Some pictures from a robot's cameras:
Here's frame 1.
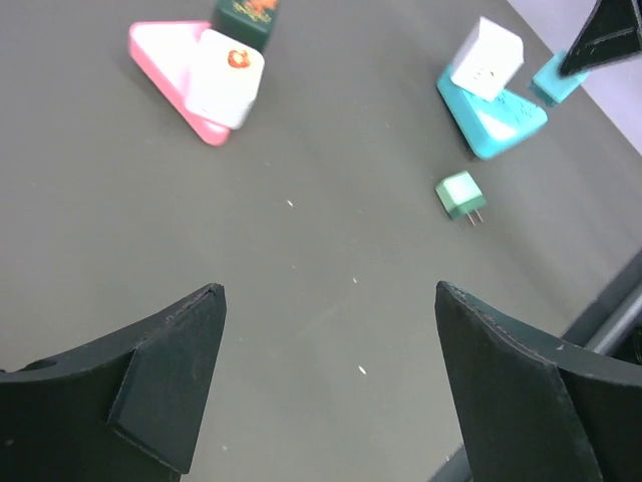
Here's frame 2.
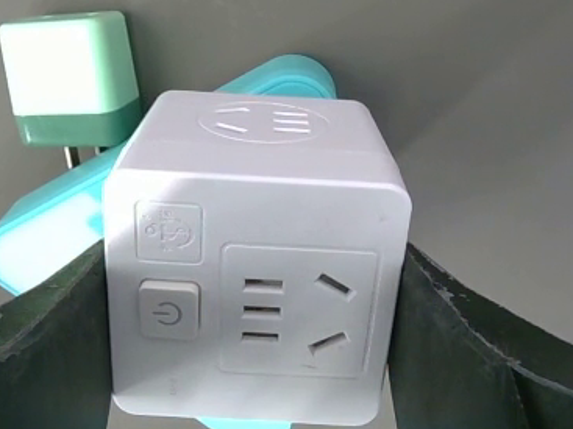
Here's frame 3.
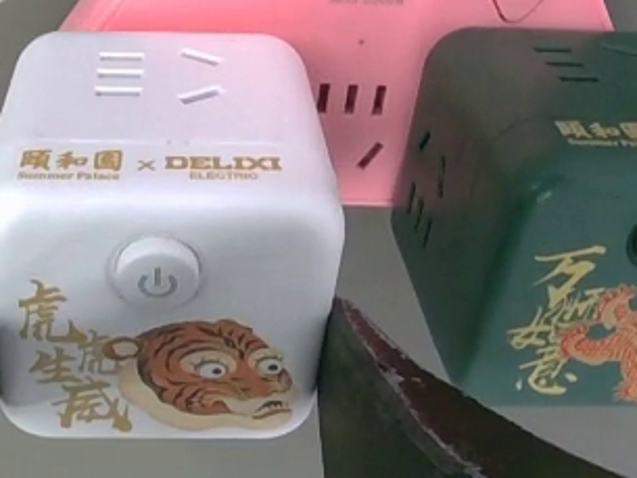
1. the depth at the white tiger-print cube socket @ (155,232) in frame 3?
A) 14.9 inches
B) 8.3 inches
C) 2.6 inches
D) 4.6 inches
D
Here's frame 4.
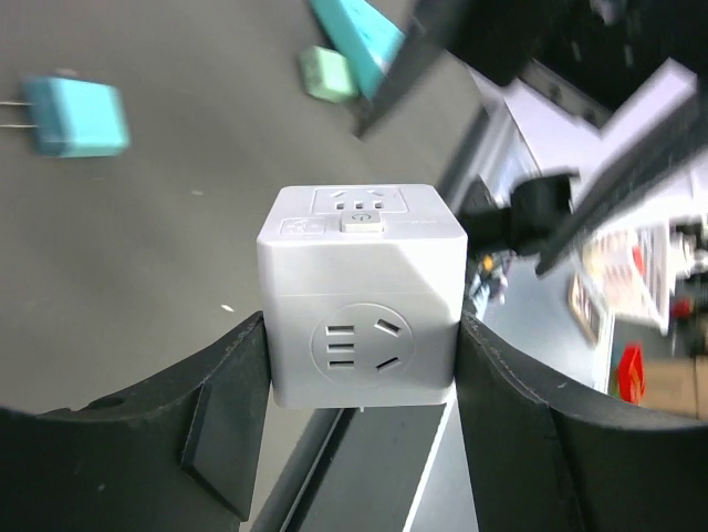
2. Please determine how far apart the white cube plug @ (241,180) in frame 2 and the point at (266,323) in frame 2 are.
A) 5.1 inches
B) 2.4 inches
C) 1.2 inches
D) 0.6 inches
C
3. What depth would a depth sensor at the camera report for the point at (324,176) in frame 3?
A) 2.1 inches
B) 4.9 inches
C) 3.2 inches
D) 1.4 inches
B
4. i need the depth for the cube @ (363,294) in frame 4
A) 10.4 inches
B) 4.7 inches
B
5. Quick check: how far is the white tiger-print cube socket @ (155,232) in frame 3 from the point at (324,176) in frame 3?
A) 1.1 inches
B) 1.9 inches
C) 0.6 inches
A
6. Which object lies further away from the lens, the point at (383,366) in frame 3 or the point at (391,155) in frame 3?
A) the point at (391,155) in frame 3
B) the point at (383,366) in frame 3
A
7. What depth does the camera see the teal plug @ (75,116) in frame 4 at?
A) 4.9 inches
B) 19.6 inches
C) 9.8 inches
C
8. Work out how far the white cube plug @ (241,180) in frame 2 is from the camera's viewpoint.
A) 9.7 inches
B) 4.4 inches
B
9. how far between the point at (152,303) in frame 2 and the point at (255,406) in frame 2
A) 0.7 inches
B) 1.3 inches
B
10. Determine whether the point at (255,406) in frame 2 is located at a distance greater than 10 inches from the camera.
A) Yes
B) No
B
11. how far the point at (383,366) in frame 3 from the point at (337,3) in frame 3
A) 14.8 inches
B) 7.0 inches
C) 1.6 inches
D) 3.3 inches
D
